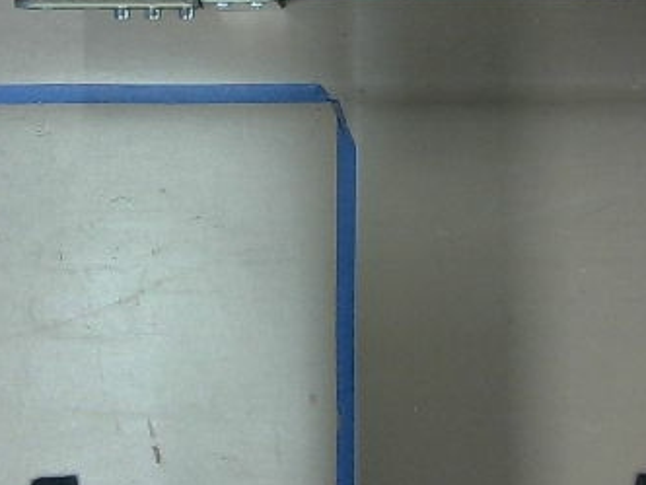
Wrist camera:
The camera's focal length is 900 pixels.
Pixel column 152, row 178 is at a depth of 469 millimeters.
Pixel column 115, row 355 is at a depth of 487 millimeters.
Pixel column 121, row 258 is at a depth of 477 millimeters.
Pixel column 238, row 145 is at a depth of 467 millimeters.
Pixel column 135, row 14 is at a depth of 453 millimeters.
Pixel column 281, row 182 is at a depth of 471 millimeters.
